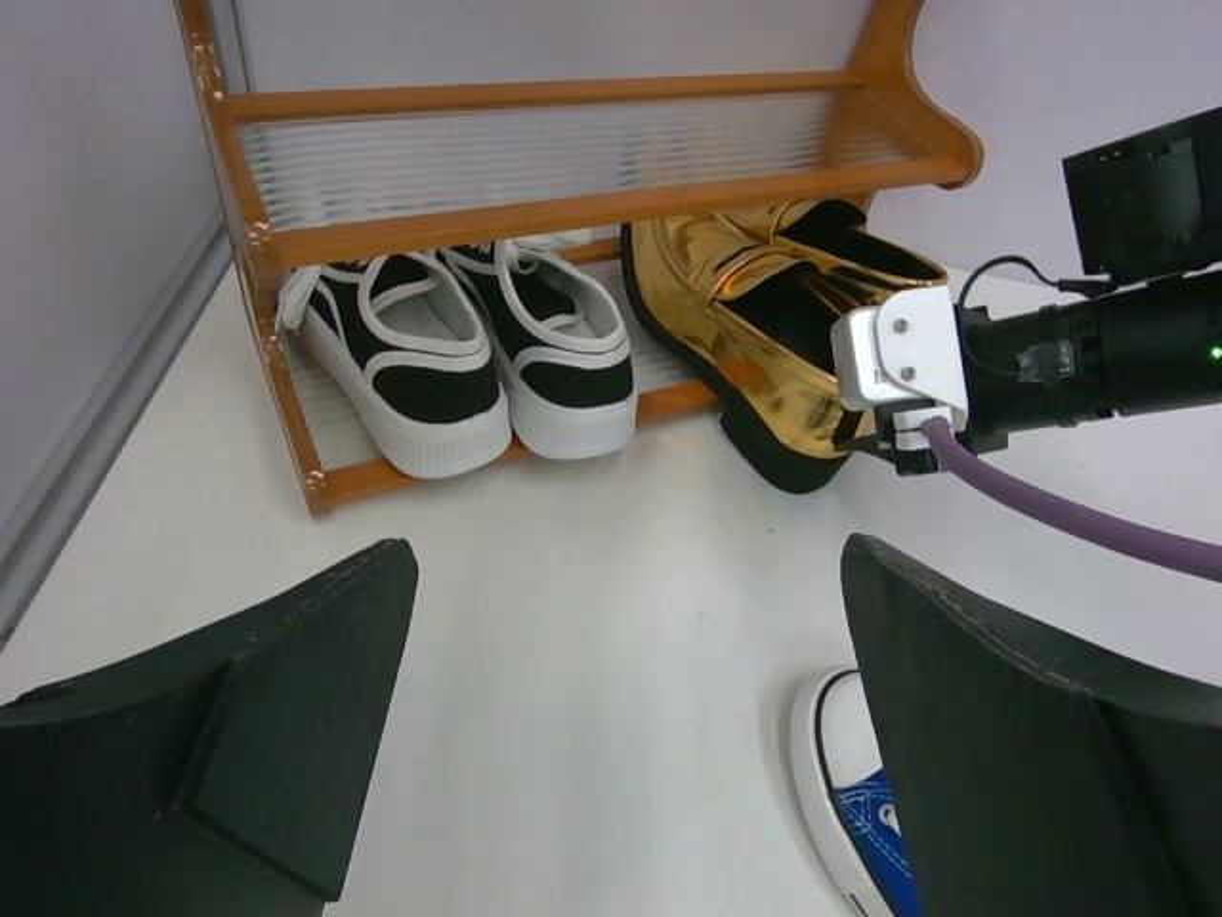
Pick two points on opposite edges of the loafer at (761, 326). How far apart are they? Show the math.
Actual size ≈ 10.8 cm
Edges: (698, 375), (820, 281)
Size in the image = √((820 − 698)² + (375 − 281)²) = 154 px
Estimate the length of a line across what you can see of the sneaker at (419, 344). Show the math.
Actual size ≈ 9.1 cm
Edges: (352, 400), (470, 303)
Size in the image = √((470 − 352)² + (400 − 303)²) = 153 px
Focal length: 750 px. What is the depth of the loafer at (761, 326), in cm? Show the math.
Depth = focal length × actual size / size in the image = 750 × 10.8 / 154 = 52.6 cm
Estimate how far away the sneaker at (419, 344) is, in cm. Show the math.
Depth = focal length × actual size / size in the image = 750 × 9.1 / 153 = 44.6 cm
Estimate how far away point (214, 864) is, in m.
0.080
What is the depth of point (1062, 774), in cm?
7.3
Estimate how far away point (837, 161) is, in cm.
62.8
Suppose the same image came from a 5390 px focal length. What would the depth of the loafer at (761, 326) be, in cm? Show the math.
Depth = focal length × actual size / size in the image = 5390 × 10.8 / 154 = 378.0 cm
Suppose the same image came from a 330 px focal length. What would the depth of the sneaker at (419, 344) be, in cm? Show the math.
Depth = focal length × actual size / size in the image = 330 × 9.1 / 153 = 19.6 cm
